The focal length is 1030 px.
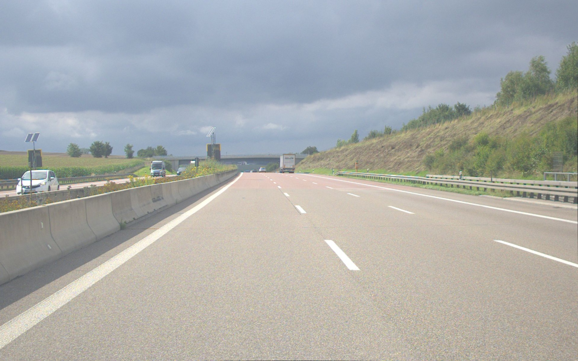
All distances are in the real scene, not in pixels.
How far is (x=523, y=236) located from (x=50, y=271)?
470 inches

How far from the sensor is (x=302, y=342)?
8967 mm

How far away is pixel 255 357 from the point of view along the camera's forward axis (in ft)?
27.1

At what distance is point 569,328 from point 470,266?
597 cm

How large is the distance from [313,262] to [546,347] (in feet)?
25.4

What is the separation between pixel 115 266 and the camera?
595 inches

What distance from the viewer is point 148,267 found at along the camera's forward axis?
49.6ft

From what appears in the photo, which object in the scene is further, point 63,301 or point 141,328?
point 63,301

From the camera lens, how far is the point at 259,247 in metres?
19.0

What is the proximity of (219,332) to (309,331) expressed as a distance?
839 mm

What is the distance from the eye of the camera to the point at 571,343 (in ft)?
29.8

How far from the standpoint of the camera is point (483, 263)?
16.6 metres

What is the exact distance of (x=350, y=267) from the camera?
1553cm

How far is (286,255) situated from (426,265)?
8.50ft

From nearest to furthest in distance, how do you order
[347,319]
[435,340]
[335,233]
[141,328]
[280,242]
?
1. [435,340]
2. [141,328]
3. [347,319]
4. [280,242]
5. [335,233]

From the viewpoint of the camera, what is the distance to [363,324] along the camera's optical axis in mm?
10043

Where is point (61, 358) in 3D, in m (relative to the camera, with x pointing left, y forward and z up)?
(1.77, 8.09, -1.42)

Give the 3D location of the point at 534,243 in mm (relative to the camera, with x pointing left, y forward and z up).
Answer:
(-4960, 20696, -1328)

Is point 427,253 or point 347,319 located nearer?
point 347,319

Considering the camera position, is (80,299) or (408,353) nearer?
(408,353)

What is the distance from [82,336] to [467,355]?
333cm

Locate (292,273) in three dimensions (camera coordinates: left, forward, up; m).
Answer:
(-0.08, 14.58, -1.37)

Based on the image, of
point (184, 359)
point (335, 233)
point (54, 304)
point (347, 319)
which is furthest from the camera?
point (335, 233)
